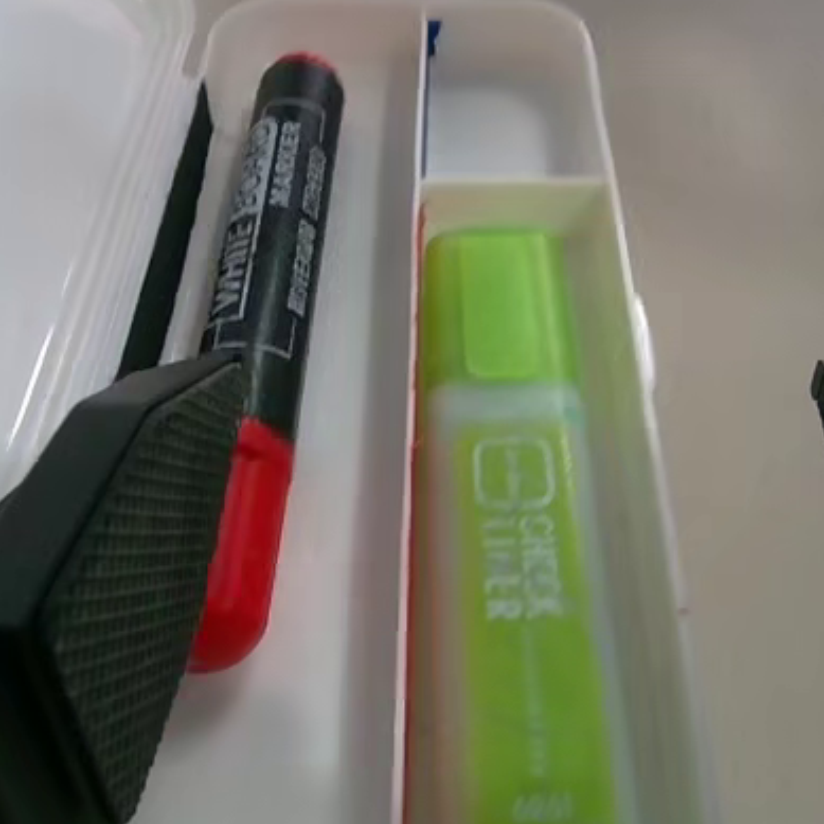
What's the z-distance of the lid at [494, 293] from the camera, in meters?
0.156
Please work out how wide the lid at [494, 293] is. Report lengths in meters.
0.027
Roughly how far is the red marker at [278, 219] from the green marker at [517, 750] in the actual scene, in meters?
0.102
